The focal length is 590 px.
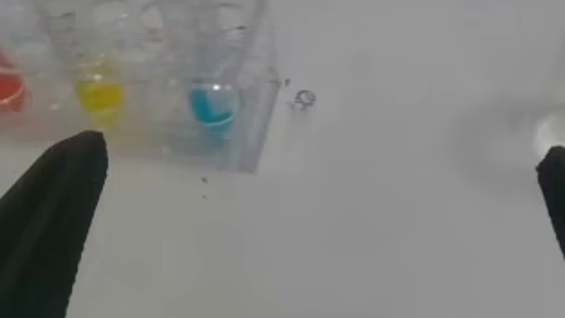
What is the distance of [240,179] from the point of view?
360 millimetres

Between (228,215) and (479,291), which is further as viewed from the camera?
(228,215)

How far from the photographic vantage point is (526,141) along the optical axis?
1.194 feet

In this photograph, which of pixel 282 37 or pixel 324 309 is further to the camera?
pixel 282 37

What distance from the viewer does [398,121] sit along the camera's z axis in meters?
0.382

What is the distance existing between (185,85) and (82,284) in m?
0.125

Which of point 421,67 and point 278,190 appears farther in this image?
point 421,67

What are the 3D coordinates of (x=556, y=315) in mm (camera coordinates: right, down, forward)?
(137, 78, 290)

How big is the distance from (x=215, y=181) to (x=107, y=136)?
0.286 feet

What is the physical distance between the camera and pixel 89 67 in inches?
13.23

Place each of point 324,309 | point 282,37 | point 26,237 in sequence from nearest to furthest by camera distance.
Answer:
point 26,237
point 324,309
point 282,37

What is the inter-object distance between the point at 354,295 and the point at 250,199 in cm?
8.7

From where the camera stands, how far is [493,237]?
0.322m

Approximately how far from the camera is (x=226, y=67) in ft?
1.062

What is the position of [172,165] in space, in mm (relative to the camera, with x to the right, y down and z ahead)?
(-70, 4, 372)

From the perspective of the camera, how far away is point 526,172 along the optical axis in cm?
34.9

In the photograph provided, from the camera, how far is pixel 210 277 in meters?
0.318

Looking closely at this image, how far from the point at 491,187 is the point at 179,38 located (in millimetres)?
197

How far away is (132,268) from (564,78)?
257 millimetres

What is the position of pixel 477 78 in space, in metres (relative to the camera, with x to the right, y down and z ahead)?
(0.132, -0.054, 0.402)

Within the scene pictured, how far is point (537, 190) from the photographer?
339 mm

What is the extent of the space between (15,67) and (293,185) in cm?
18.5

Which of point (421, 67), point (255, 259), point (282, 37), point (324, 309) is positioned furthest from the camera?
point (282, 37)
